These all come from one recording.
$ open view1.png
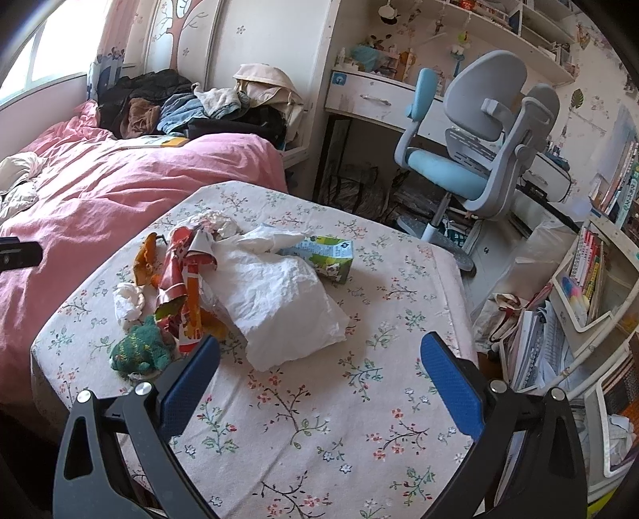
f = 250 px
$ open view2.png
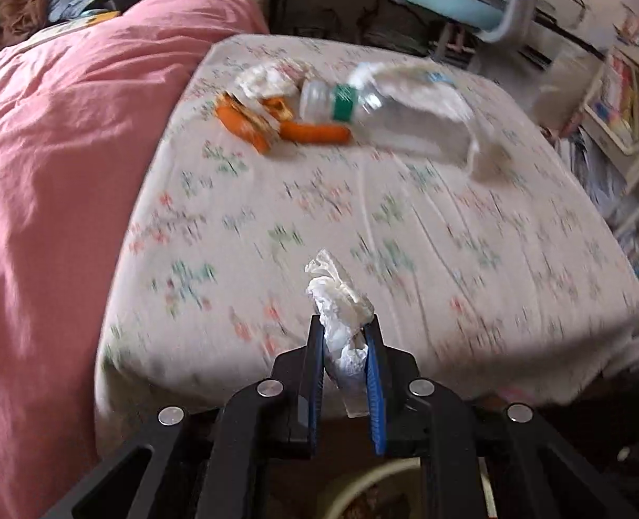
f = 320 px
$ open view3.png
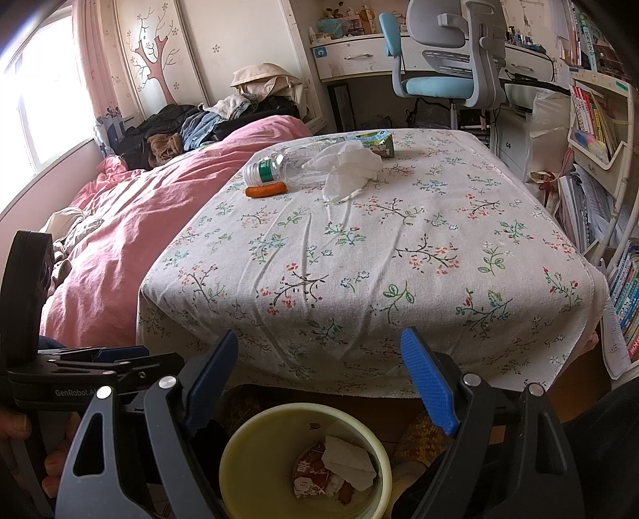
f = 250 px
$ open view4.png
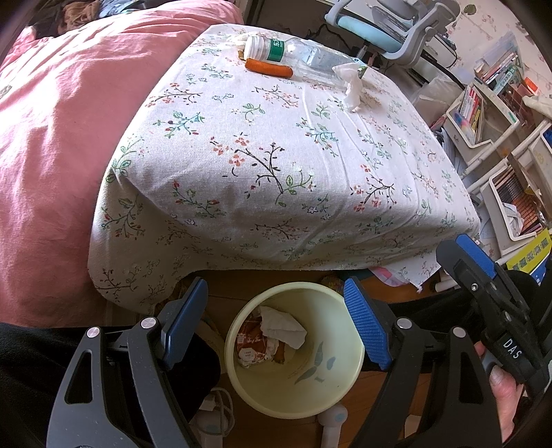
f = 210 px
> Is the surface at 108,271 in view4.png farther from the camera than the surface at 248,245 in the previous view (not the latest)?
Nope
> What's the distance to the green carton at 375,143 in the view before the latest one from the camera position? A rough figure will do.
Approx. 0.36 m
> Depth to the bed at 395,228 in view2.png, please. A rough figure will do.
Approx. 0.23 m
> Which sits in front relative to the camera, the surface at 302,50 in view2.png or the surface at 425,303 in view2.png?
The surface at 425,303 in view2.png
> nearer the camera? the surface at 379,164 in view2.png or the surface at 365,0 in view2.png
The surface at 379,164 in view2.png
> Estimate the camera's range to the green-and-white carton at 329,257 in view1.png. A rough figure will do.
Approx. 0.29 m
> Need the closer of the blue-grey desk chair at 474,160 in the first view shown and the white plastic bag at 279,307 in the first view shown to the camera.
The white plastic bag
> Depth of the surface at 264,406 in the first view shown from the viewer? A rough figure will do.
Approx. 0.18 m
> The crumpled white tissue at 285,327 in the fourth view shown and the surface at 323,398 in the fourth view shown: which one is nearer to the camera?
The surface at 323,398 in the fourth view shown
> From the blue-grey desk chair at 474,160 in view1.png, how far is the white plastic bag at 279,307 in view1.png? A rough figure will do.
Approx. 0.70 m
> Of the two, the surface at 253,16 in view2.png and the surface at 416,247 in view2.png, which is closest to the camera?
The surface at 416,247 in view2.png
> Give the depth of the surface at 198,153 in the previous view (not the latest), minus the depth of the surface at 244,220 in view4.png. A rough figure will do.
0.36 m
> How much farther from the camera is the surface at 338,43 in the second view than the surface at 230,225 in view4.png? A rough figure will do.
0.23 m
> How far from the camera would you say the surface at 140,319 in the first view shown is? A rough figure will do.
Approx. 0.20 m
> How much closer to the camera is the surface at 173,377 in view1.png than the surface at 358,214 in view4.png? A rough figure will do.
0.12 m
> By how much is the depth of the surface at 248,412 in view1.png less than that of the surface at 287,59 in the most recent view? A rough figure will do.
0.06 m
